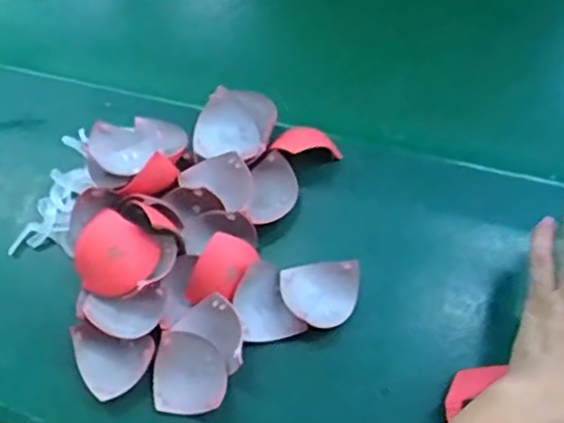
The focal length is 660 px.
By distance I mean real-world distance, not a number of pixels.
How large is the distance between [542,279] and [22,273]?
0.392 metres

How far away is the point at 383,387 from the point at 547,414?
13.6cm

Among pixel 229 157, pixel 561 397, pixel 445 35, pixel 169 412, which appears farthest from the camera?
pixel 445 35

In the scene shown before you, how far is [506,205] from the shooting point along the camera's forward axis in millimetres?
537

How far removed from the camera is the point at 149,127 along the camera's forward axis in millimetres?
533

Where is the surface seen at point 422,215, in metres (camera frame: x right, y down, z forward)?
(0.117, 0.003, 0.549)

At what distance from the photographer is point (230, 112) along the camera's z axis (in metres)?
0.556

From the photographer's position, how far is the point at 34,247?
53.4cm

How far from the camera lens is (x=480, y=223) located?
537 millimetres

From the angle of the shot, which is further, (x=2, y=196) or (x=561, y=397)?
(x=2, y=196)

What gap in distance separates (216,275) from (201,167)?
3.62 inches

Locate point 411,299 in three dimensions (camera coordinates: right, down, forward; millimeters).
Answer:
(101, 69, 516)

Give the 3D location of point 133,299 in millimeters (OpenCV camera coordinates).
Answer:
(-112, 67, 498)

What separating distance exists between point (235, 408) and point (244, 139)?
0.218 metres

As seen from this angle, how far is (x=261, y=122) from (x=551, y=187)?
9.55 inches

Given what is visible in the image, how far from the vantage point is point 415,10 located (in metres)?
0.855

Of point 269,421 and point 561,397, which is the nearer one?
point 561,397

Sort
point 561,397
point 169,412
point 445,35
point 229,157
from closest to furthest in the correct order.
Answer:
1. point 561,397
2. point 169,412
3. point 229,157
4. point 445,35

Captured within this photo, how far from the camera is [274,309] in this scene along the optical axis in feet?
1.649

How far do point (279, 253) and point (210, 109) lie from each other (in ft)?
0.434

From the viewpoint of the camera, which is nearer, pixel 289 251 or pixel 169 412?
pixel 169 412

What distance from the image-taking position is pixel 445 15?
805 mm

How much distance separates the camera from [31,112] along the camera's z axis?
599 mm
